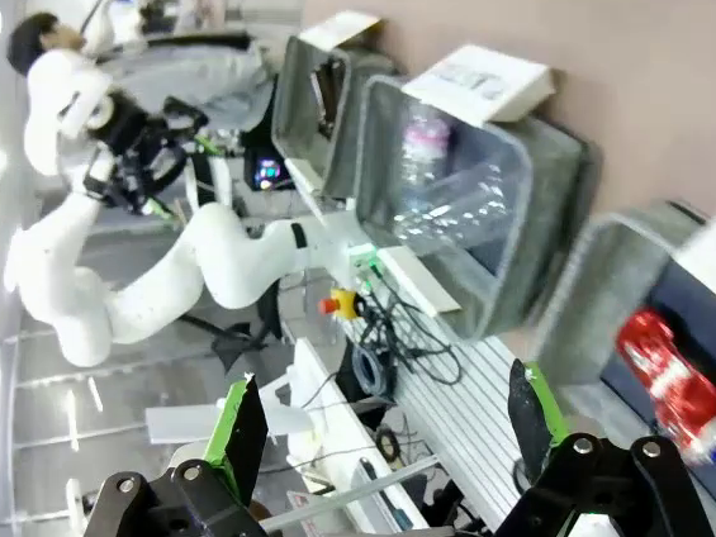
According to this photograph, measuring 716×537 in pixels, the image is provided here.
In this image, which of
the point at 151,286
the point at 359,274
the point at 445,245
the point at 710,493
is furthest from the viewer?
the point at 359,274

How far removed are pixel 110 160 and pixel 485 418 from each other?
74.4 centimetres

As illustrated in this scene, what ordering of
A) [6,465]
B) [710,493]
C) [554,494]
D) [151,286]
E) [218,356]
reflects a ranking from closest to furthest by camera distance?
[554,494] → [710,493] → [151,286] → [6,465] → [218,356]

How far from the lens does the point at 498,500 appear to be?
79.3 cm

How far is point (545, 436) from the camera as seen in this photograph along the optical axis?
0.105 m

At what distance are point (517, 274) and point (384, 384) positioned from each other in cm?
70.2

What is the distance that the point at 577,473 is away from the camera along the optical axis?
0.285 ft

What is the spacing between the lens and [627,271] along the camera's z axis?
35.3cm

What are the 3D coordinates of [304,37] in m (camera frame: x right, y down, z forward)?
(-0.091, -0.389, 0.705)

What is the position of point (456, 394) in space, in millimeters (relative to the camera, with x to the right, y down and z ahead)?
(195, 249, 873)

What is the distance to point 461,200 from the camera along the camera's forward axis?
21.60 inches

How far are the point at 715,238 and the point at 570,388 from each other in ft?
0.778

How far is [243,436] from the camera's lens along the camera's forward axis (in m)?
0.122

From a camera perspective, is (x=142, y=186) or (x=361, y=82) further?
(x=361, y=82)

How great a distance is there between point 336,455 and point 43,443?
106.63 inches

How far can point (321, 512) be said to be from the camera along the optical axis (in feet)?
2.716

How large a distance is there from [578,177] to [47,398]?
3.754 m

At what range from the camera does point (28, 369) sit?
3.000m

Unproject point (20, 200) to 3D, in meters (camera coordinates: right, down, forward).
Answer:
(-3.623, -0.741, 3.975)

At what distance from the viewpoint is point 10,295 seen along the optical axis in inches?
133.39

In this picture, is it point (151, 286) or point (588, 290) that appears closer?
point (588, 290)

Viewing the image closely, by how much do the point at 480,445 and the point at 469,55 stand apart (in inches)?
27.27

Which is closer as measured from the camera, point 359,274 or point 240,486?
point 240,486
